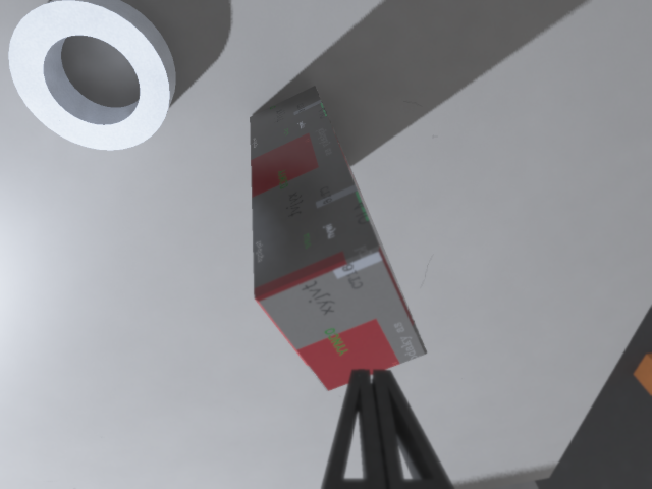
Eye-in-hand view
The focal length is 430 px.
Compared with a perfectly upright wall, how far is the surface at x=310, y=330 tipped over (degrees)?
90
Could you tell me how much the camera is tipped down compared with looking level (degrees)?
52
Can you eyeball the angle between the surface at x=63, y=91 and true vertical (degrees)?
0
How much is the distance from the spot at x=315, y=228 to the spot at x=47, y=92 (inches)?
4.7
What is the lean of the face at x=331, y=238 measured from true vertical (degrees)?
0
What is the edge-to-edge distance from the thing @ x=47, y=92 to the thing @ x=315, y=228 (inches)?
1.3
